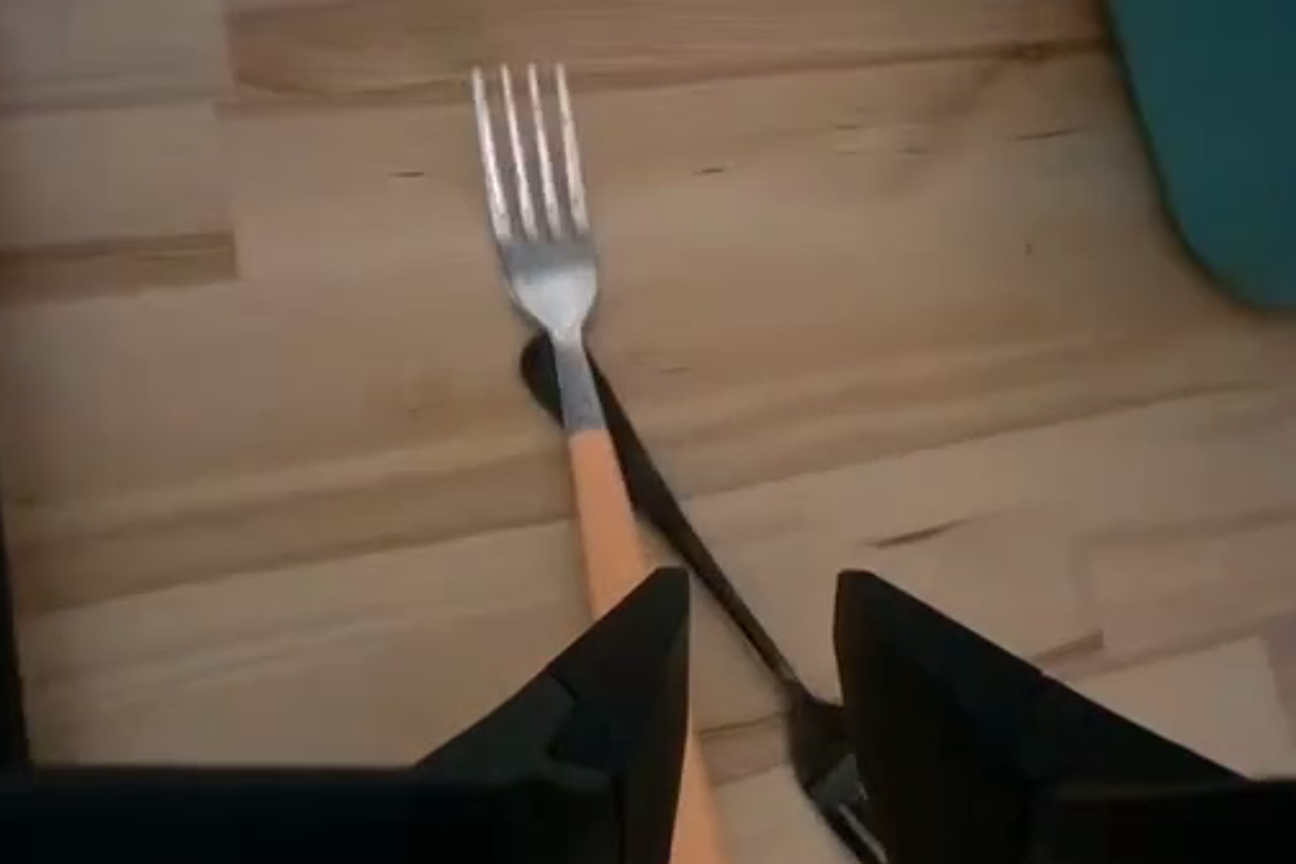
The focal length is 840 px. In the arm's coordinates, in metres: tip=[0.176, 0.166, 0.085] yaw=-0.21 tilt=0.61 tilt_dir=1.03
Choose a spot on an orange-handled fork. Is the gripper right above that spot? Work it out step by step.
Orange-handled fork: at (577, 384)
Spot straight below the gripper: (653, 635)
Gap right in the picture: about -0.020 m
Gap up in the picture: about 0.061 m
Picture right, in the arm's axes = (cos(yaw), sin(yaw)) = (cos(-0.21), sin(-0.21)) = (0.978, -0.208)
Picture up, in the arm's axes = (-sin(yaw), cos(yaw)) = (0.208, 0.978)
Move = gap right * picture right + gap up * picture up = -0.020 * (0.978, -0.208) + 0.061 * (0.208, 0.978) = (-0.007, 0.064) m
Goal = tip + move = (0.176, 0.166) + (-0.007, 0.064) = (0.169, 0.230) m
Distance to move = sqrt((-0.007)^2 + 0.064^2) = 0.064 m
Lined up (within 0.02 m)? 0.064 >= 0.02, so no
